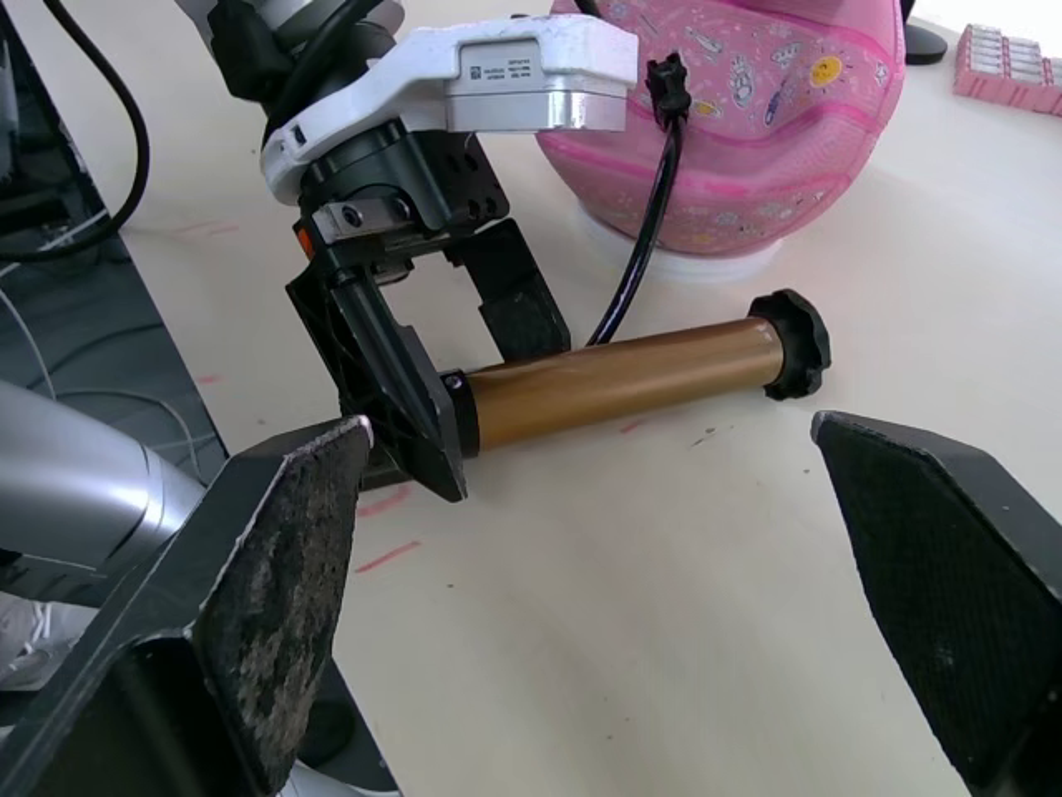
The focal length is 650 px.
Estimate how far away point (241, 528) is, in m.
0.064
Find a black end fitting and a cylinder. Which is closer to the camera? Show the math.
Black end fitting: at (790, 314), depth ≈ 25.9 cm
Cylinder: at (603, 382), depth ≈ 23.0 cm
Compare the depths: 23.0 < 25.9
Closer to the camera: cylinder
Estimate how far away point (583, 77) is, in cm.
16.2
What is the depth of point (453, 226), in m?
0.195
